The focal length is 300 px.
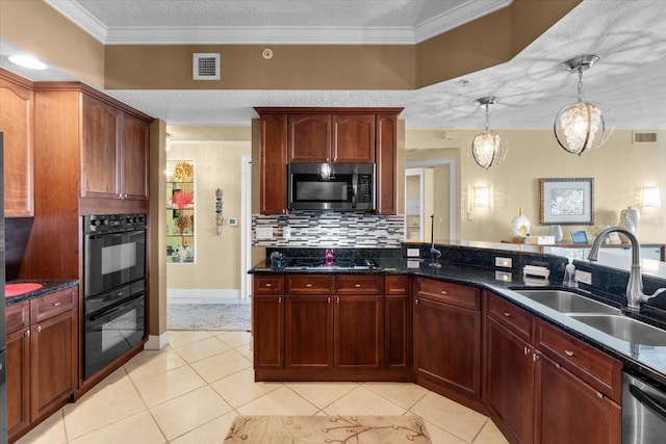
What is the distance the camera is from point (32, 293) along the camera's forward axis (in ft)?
6.61

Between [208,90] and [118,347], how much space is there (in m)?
2.44

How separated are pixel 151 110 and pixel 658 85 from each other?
15.2ft

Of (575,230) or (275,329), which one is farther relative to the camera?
(575,230)

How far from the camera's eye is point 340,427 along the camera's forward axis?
2.05m

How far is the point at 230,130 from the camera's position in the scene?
4.13 metres

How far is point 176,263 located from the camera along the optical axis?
511cm

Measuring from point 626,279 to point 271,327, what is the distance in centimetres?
246

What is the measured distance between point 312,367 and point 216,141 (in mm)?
3858

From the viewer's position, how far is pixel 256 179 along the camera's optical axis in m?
3.20

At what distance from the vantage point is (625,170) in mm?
5004

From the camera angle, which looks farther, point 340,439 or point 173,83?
point 173,83

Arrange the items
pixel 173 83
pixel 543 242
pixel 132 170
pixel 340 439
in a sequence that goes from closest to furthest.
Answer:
pixel 340 439 < pixel 173 83 < pixel 132 170 < pixel 543 242

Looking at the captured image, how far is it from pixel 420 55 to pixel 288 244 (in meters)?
2.15

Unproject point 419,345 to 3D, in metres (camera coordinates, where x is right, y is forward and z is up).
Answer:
(0.73, 2.54, -1.04)

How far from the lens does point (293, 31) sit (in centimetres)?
247

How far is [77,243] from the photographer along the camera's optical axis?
2.37 metres

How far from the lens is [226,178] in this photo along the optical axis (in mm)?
5055

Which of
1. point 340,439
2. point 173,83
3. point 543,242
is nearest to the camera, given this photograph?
point 340,439

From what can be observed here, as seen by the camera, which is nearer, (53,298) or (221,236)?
(53,298)

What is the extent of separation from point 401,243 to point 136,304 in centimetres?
277

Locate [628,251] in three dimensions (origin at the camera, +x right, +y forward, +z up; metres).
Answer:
(4.36, 4.47, -0.43)

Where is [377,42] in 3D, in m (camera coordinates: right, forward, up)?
(0.36, 2.50, 1.49)
